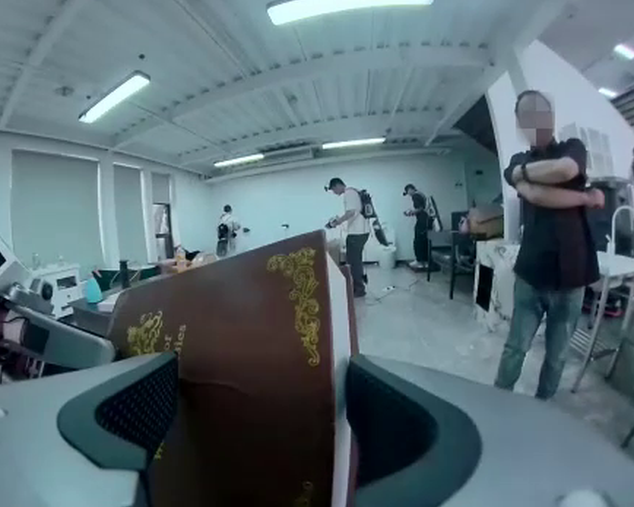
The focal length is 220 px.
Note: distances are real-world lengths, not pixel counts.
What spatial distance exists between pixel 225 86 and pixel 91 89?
163.4 centimetres

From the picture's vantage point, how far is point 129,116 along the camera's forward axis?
6.936ft

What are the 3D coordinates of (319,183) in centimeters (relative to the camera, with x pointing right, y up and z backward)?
(8.1, 157.3, -489.7)

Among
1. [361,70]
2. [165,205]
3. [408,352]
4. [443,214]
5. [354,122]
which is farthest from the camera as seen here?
[443,214]

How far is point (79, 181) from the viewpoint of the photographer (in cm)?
214.5

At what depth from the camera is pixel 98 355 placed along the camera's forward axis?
0.310ft

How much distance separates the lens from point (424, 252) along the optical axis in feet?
14.491

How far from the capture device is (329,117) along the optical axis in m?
3.591

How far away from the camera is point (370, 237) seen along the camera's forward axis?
5.322 m

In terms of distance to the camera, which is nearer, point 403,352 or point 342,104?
point 403,352

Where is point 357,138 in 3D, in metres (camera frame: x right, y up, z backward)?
(0.838, 2.190, -4.039)

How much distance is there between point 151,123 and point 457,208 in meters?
6.300

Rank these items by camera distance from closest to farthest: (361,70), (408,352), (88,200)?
(408,352)
(361,70)
(88,200)

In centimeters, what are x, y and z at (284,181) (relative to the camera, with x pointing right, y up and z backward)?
(-72.0, 166.1, -492.8)

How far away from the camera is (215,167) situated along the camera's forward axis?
185.47 inches

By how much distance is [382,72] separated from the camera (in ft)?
7.767

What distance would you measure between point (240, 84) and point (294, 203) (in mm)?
3028

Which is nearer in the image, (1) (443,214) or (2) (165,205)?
(2) (165,205)

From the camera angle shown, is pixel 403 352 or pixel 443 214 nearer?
pixel 403 352

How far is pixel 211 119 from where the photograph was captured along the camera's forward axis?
114.77 inches

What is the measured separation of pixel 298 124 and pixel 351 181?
184.8 centimetres

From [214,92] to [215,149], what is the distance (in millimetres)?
2033

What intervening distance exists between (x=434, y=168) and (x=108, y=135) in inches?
258.50
